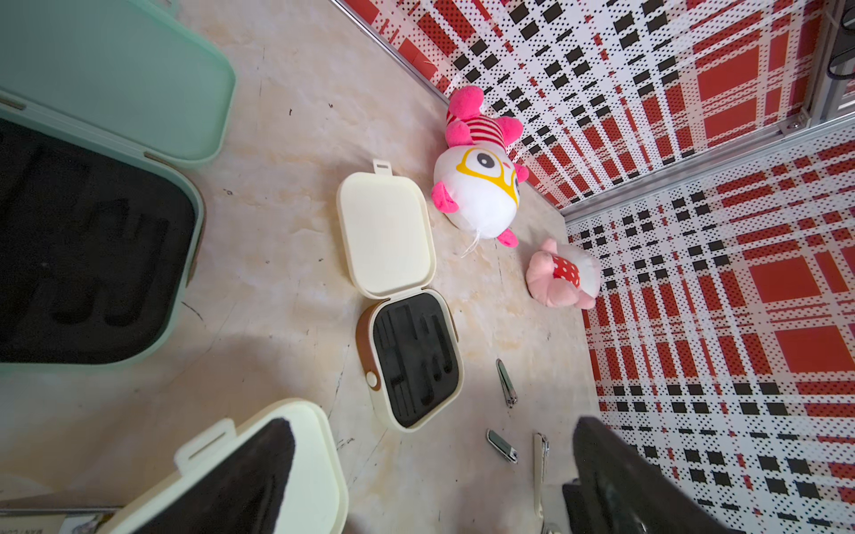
Q1. What's the left/right, up/down, in/out move that gets the jaws onto the mint case at (93, 115)? No need to be exact.
A1. Should be 0.18 m left, 0.08 m up and 0.11 m forward.

